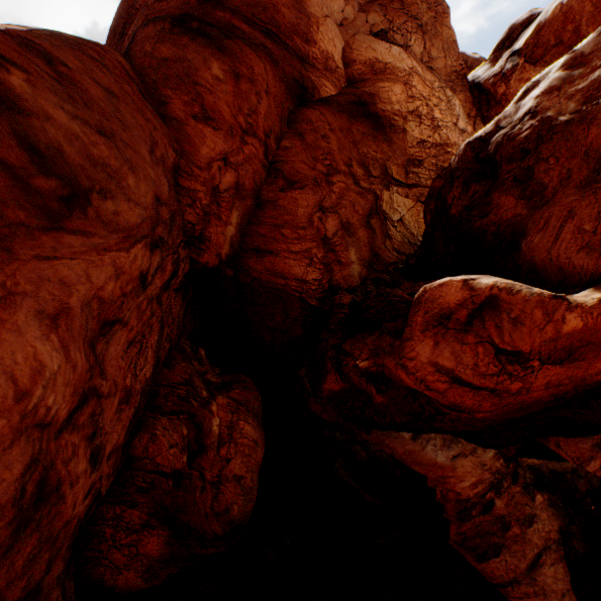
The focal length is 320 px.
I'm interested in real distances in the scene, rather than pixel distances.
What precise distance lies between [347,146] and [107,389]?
13.8 meters

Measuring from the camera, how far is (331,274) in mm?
14857

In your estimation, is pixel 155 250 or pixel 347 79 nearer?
pixel 155 250

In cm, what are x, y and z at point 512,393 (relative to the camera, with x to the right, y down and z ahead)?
(502, 221, 758)

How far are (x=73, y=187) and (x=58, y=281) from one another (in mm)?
2512

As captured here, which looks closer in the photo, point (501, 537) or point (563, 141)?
point (563, 141)

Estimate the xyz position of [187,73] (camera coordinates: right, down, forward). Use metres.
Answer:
(-4.47, -8.96, 12.52)

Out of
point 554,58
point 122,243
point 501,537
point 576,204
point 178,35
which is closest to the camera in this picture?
point 576,204

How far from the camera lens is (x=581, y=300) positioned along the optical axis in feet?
19.8

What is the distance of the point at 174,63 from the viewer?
12582 millimetres

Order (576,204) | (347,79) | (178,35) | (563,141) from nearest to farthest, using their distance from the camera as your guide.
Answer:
(576,204), (563,141), (178,35), (347,79)

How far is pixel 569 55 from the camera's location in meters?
8.31

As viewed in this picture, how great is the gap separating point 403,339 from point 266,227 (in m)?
8.87

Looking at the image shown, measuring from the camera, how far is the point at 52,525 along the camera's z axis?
26.1 ft

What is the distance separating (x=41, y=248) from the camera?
25.4 feet

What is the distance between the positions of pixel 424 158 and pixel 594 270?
1227 cm

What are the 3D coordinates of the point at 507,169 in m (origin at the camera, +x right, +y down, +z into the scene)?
(5.77, -3.64, 8.95)

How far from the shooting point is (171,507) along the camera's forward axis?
11.0 metres

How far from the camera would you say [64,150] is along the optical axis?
8207 mm

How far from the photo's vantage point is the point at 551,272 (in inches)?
283

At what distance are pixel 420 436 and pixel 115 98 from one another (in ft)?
54.8

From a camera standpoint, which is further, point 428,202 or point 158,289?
point 428,202

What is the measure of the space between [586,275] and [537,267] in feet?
3.26
